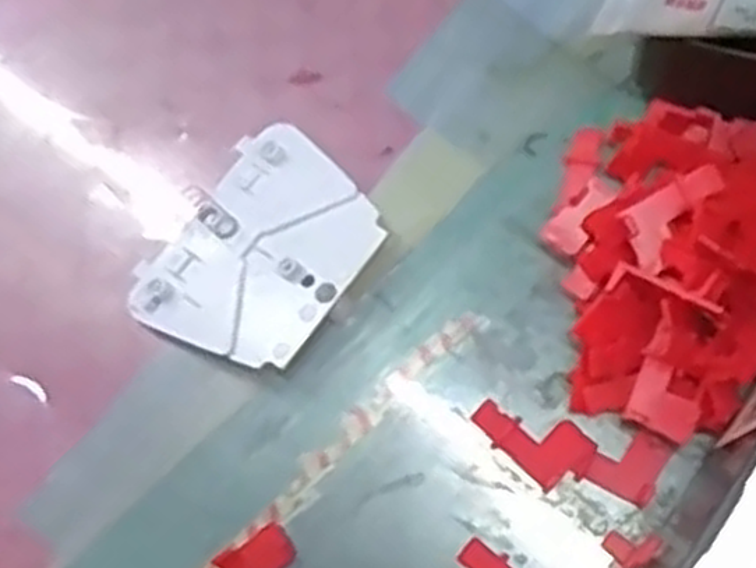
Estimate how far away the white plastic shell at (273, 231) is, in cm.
34.9
